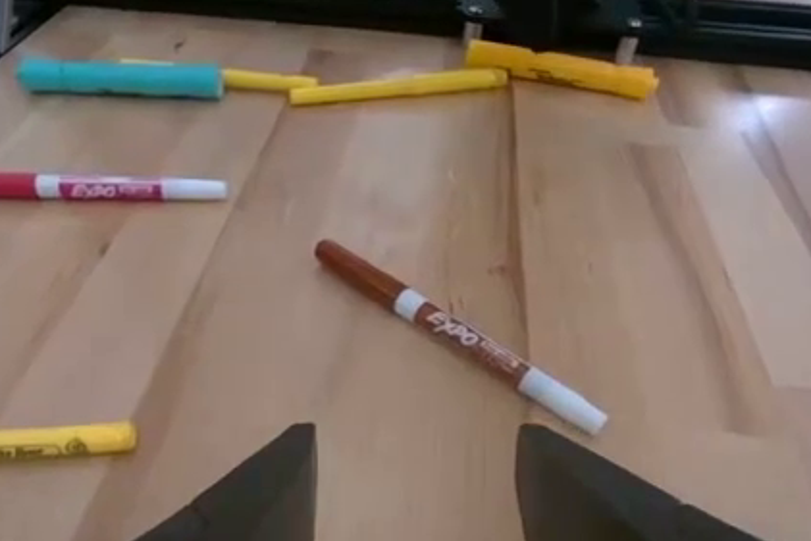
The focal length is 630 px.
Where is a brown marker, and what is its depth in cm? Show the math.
Pixel: (457, 335)
Edge pixels: (315, 246), (603, 427)
Size in the image = √((603 − 315)² + (427 − 246)²) = 340 px
True size ≈ 13.6 cm
Distance = focal length × true size / size in the image = 630 × 13.6 / 340 = 25.2 cm
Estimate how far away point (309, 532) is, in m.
0.09
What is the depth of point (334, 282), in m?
0.27
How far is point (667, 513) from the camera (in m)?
0.07
